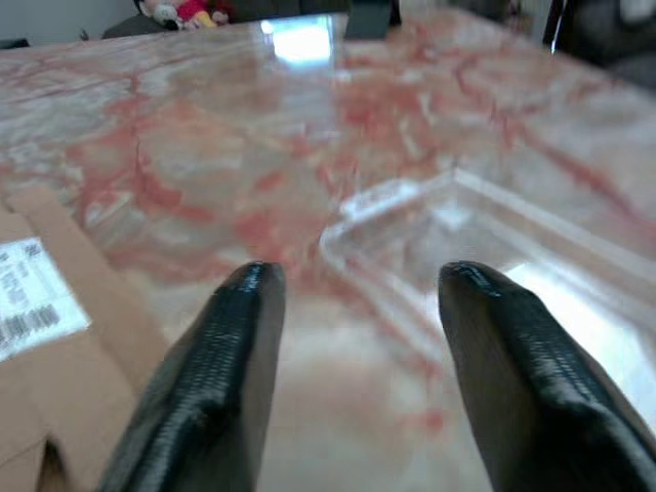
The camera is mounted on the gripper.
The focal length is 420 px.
### Measure the surface at (269,124) to the surface at (377,131), straight line.
[A] 18.6 cm [B] 10.0 cm [C] 34.7 cm
B

### What's the camera's distance to the surface at (377,131)?
[A] 34.7 cm [B] 74.5 cm
A

### So how far away from us is the surface at (480,26) in this picture?
[A] 63.3 cm [B] 42.2 cm
A

